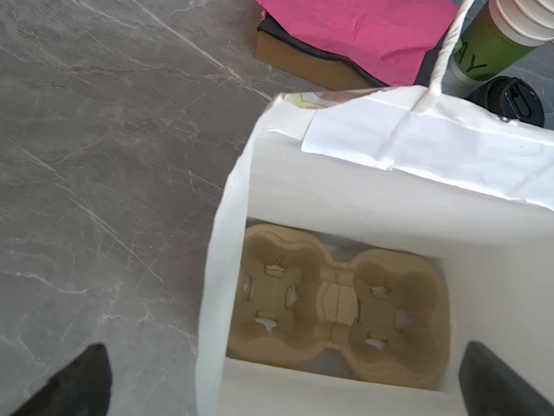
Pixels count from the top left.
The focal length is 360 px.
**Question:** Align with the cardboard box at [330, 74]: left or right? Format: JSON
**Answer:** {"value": "right"}

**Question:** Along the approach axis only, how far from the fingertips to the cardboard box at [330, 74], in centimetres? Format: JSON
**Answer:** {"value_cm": 36.2}

